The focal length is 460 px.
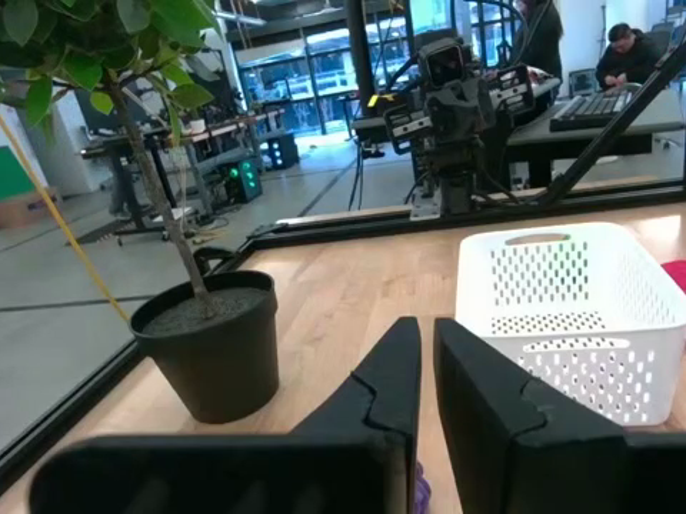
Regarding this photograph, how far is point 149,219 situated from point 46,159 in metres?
1.532

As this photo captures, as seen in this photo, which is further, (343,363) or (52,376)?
(52,376)

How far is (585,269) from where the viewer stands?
1.405 feet

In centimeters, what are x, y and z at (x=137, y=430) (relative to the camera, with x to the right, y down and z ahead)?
(-17.9, 15.3, 42.1)

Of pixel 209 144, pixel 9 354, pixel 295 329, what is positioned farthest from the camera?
pixel 209 144

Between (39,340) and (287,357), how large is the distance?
2.820 metres

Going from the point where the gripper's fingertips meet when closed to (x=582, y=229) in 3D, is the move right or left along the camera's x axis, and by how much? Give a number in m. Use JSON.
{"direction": "right", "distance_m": 0.208}

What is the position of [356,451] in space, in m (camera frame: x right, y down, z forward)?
(0.001, 0.015, 0.035)

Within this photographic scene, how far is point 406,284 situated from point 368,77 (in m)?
0.840

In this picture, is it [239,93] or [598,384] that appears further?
[239,93]

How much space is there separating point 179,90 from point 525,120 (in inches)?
39.03

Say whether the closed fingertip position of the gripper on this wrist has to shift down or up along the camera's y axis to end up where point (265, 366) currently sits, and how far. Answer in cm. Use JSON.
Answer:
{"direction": "down", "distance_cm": 7.4}

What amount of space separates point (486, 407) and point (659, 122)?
1.052 m

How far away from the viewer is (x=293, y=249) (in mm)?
805

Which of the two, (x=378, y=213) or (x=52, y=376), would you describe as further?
(x=52, y=376)

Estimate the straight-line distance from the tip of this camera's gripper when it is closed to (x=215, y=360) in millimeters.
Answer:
291

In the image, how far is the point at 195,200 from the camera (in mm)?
4373

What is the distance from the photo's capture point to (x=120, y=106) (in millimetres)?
336

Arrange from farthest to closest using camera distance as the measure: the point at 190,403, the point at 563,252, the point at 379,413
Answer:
the point at 563,252
the point at 190,403
the point at 379,413

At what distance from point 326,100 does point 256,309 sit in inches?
172.64

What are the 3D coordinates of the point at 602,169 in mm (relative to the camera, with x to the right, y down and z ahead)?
(547, -186, 926)

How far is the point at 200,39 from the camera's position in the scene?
0.306 meters

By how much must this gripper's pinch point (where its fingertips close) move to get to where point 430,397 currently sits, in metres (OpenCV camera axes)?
(0.051, 0.094, 0.261)

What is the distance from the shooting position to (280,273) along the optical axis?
0.708m

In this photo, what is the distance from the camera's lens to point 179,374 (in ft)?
1.229

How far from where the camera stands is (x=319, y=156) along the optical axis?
4785 millimetres

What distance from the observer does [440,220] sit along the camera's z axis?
74.7cm
